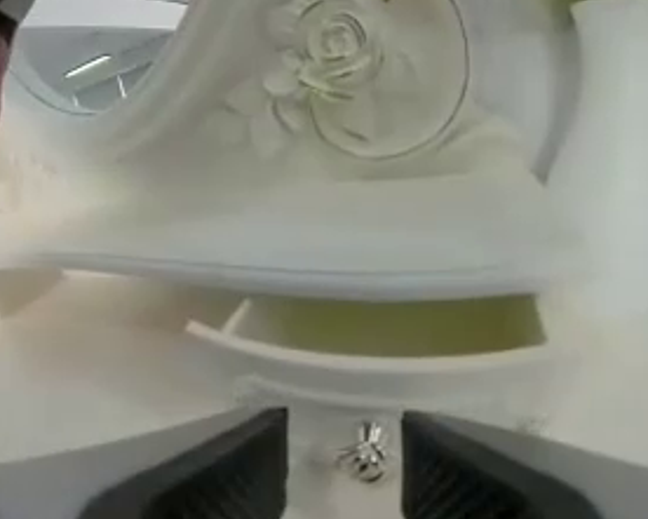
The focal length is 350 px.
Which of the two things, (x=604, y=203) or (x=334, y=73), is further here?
(x=334, y=73)

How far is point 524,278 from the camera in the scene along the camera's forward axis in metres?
0.13

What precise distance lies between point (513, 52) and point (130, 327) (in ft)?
1.27

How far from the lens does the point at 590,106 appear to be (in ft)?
0.55

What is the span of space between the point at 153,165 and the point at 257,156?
10.7 centimetres

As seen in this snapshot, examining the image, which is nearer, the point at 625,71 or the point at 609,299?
the point at 625,71

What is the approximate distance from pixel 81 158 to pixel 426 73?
34.4 cm

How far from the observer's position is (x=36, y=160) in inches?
13.92

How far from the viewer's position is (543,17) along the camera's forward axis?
0.18m

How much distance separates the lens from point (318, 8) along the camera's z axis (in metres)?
0.20

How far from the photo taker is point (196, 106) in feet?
0.87

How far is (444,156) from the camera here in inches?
9.25

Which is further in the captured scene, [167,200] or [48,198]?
[48,198]

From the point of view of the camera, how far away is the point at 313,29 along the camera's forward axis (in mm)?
208

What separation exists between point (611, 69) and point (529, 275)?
0.466 feet

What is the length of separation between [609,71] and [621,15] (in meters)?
0.03

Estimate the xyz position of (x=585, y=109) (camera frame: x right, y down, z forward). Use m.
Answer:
(0.157, -0.090, 0.171)

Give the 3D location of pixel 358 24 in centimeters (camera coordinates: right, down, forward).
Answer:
(1.9, -14.6, 19.4)

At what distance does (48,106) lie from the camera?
12.75 inches

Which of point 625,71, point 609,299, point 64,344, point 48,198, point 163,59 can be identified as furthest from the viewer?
point 48,198

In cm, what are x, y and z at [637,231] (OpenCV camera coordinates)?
(18.6, -1.5, 16.6)

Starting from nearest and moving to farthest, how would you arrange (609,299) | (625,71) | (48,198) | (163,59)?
(625,71), (609,299), (163,59), (48,198)

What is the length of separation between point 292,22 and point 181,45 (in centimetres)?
8.9
